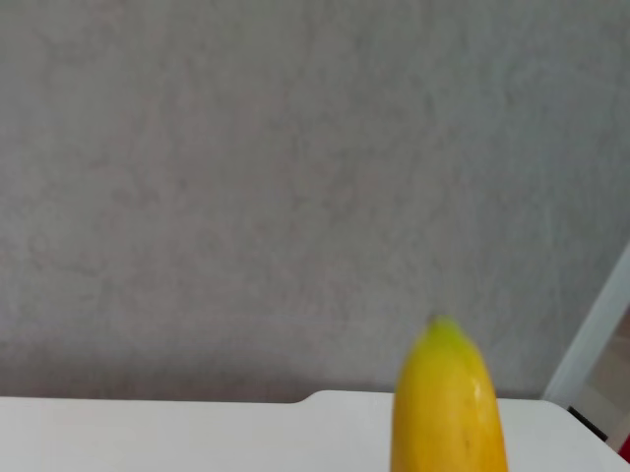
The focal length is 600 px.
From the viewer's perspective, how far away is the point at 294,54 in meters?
0.46

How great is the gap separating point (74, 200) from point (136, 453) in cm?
19.5

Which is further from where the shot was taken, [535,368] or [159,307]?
[535,368]

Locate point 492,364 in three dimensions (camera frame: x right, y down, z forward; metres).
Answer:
(0.208, 0.142, 0.682)

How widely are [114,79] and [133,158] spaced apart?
2.35 inches

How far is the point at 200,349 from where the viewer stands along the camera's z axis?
0.55 meters

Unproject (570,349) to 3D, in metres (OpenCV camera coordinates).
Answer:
(0.306, 0.130, 0.707)

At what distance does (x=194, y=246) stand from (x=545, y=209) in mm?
348

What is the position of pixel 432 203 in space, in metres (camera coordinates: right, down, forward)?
(0.116, -0.033, 0.561)

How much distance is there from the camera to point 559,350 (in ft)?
2.31

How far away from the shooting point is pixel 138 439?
0.45 m

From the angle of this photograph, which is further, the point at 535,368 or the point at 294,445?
the point at 535,368

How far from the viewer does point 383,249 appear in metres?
0.57

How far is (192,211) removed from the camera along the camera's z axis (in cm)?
48.9

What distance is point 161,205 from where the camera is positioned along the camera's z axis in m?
0.48

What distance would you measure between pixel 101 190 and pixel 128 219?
0.102ft

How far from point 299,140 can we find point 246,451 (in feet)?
0.84

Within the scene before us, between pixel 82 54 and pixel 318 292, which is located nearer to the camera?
pixel 82 54

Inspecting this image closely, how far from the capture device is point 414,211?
0.56 metres

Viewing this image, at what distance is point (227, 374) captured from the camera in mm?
579

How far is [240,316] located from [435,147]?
23.3 centimetres
